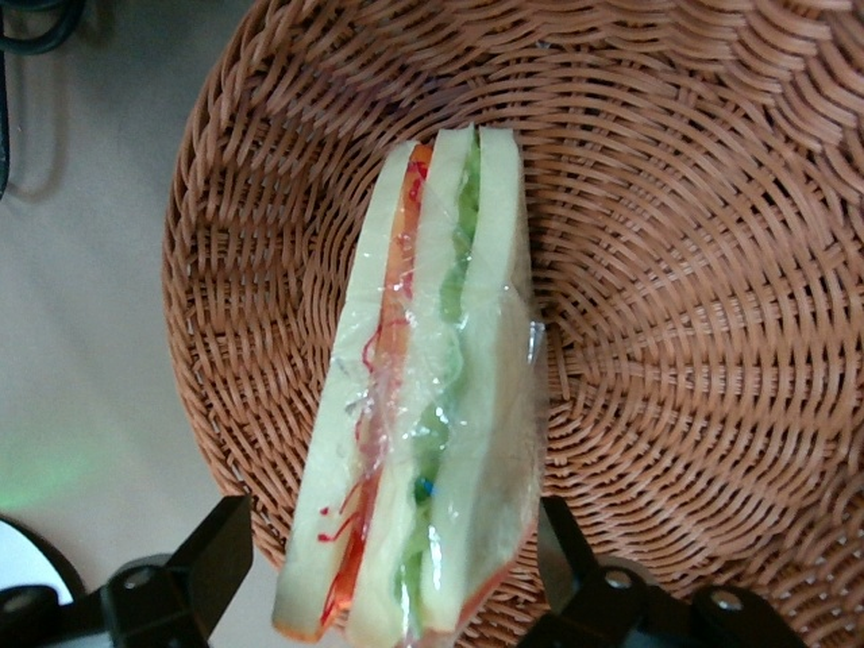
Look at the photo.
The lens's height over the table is 20.3 cm.
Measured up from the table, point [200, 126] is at 4.9 cm.
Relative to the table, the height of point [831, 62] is 2.5 cm.
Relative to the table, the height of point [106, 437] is 0.0 cm.
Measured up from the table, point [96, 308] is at 0.0 cm.
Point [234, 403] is 4.2 cm above the table.
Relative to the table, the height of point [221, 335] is 4.0 cm.
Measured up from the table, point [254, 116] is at 3.9 cm.
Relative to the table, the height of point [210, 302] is 4.3 cm.
